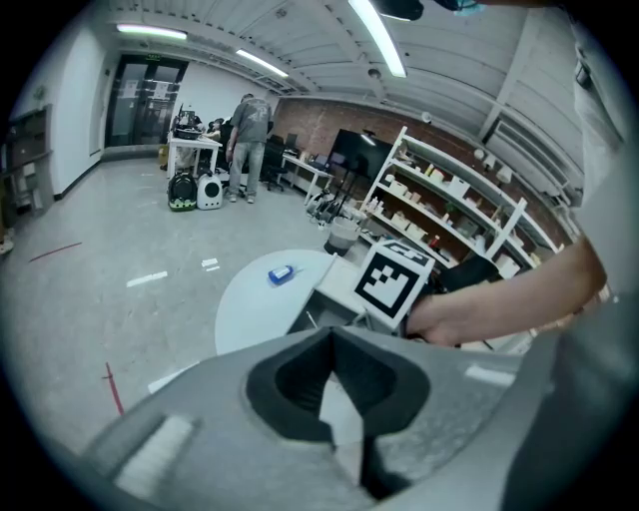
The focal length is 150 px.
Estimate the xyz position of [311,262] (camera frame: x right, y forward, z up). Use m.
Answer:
(-0.042, 0.435, -0.025)

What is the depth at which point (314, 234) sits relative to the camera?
2.00 metres

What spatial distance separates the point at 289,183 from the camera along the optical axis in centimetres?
349.5

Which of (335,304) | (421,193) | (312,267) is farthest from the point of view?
(421,193)

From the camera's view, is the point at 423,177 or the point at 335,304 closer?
the point at 335,304

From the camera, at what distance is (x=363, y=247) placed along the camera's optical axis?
2.32m

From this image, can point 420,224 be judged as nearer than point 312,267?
No

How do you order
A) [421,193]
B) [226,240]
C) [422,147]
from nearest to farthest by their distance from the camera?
1. [226,240]
2. [422,147]
3. [421,193]

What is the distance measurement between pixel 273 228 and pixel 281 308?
5.096 feet

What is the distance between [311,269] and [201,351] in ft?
2.36

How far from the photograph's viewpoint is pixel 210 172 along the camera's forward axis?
48.70 inches

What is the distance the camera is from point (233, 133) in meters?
1.32

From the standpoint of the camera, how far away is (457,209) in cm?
181.4

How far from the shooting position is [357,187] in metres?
2.70

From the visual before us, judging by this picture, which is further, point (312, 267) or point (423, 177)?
point (423, 177)

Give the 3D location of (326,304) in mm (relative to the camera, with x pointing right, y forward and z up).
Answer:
(3, 288, -100)

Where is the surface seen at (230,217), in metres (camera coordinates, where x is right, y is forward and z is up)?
(-1.053, 1.477, 0.414)

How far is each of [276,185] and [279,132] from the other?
195.6 centimetres

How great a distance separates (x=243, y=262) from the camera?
1.10 m

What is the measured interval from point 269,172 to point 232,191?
1.41 metres

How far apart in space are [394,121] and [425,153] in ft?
3.25

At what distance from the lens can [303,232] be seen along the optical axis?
1.91 metres

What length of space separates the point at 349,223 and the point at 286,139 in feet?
10.61
